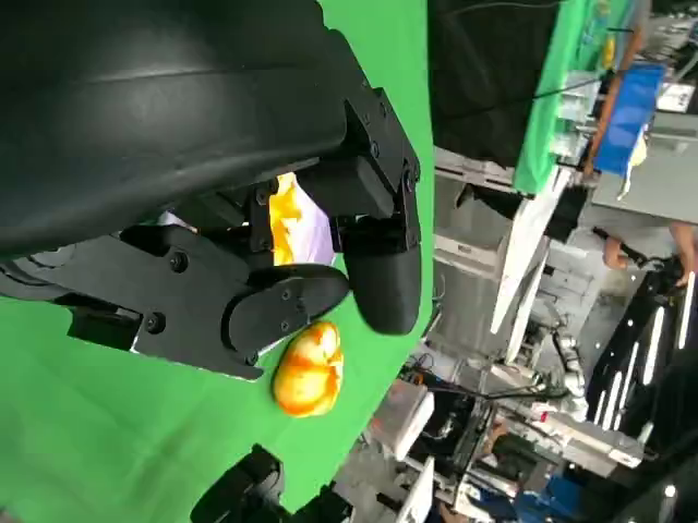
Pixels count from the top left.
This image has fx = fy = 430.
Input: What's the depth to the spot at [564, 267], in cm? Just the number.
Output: 585.9
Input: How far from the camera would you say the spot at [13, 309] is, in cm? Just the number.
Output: 20.9
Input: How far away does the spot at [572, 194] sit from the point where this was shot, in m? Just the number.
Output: 2.740
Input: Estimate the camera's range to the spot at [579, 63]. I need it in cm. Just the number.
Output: 91.9
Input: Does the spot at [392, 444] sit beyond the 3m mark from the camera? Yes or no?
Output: no
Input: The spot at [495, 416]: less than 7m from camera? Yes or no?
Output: yes
